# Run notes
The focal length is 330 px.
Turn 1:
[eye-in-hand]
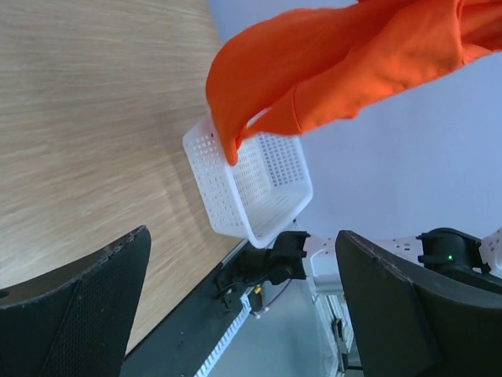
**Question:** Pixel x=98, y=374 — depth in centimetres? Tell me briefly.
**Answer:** About 9.5 centimetres.

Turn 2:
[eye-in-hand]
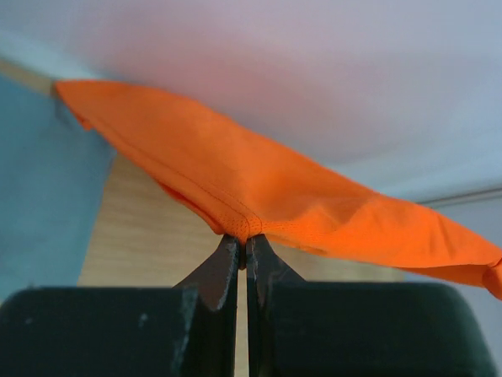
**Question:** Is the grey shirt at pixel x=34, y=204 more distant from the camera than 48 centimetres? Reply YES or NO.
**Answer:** NO

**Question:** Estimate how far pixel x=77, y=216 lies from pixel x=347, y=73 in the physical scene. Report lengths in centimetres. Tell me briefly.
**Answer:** Around 38.3 centimetres.

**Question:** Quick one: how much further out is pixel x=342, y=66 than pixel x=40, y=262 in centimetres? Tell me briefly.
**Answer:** Roughly 8.3 centimetres farther from the camera.

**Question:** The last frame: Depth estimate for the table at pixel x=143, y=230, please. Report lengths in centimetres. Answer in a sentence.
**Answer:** The camera is 45.6 centimetres from the table at pixel x=143, y=230.

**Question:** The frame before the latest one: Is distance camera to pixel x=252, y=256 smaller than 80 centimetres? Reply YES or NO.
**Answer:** YES

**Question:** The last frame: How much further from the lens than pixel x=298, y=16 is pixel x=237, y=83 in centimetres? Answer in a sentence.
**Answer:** Depth difference is 11.1 centimetres.

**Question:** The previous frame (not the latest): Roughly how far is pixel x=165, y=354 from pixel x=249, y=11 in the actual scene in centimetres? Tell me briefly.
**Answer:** Straight line: 76.0 centimetres.

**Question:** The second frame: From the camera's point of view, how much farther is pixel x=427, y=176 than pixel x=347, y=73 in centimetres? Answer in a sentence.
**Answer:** It's 35.8 centimetres farther away.

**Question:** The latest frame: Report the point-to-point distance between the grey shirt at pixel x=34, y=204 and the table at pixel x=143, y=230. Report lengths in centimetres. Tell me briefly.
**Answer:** 14.0 centimetres

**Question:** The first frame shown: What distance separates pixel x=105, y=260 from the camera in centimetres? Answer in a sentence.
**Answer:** I'd say 10.1 centimetres.

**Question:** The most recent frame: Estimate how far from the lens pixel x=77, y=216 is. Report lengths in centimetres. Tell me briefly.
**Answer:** Depth: 37.9 centimetres.

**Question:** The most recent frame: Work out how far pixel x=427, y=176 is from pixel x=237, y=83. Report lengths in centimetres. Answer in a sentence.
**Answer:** The distance is about 57.1 centimetres.

